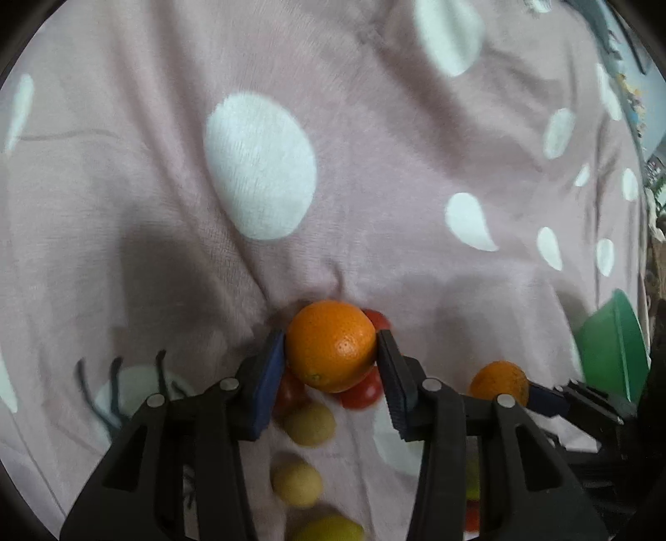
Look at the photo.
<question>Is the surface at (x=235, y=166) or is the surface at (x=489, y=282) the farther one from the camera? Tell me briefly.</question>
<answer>The surface at (x=489, y=282), I'd say.</answer>
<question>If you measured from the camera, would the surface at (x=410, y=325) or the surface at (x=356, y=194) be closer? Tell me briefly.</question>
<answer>The nearer one is the surface at (x=356, y=194).</answer>
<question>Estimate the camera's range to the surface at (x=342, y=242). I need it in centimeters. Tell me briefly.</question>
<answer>Somewhere near 14.7 centimeters.</answer>
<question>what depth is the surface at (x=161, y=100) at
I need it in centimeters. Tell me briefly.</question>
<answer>Depth: 7.5 centimeters.</answer>
